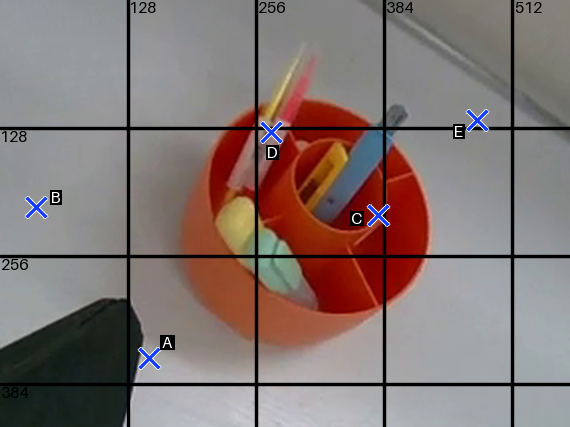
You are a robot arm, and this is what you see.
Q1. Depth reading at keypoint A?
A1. 50.2 cm

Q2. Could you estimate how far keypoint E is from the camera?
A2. 69.3 cm

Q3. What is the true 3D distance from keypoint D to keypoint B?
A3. 15.7 cm

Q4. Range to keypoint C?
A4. 46.7 cm

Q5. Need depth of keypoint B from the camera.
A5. 51.8 cm

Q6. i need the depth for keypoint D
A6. 48.8 cm

